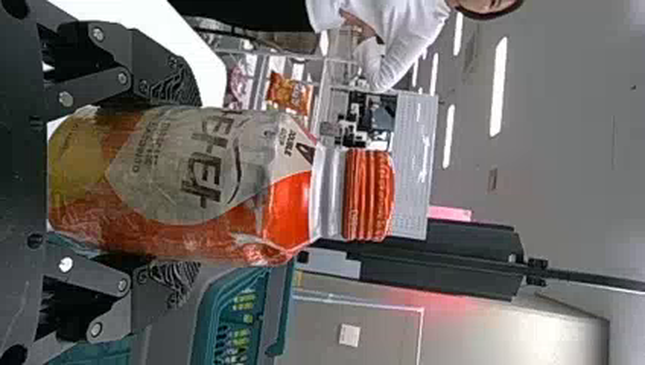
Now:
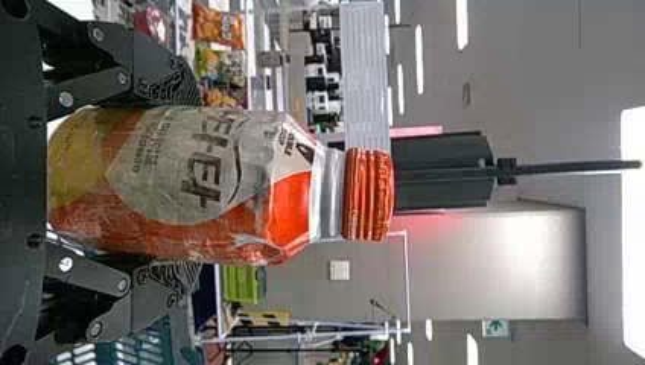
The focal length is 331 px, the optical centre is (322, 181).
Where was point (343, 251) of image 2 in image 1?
[355, 317]
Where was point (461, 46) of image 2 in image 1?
[493, 133]
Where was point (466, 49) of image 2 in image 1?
[497, 137]
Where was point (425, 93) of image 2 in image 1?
[450, 168]
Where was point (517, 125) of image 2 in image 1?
[543, 220]
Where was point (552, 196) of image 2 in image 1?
[575, 300]
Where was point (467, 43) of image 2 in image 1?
[499, 131]
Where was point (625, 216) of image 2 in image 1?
out of view
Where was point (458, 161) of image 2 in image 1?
[490, 253]
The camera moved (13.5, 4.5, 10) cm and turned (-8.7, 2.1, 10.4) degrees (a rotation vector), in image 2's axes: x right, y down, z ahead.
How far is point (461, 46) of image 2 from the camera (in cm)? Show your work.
Match in image 1: (493, 133)
Lens distortion: small
With the camera's turn undone = (493, 133) rotated by (8.7, -2.1, -10.4) degrees = (468, 51)
Parallax in x = 468 - 461 = 7 px, too small to triangulate
Depth by eye ≈ 404.2 cm
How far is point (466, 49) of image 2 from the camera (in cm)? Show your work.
Match in image 1: (497, 137)
Lens distortion: small
With the camera's turn undone = (497, 137) rotated by (8.7, -2.1, -10.4) degrees = (473, 55)
Parallax in x = 473 - 466 = 7 px, too small to triangulate
Depth by eye ≈ 394.7 cm
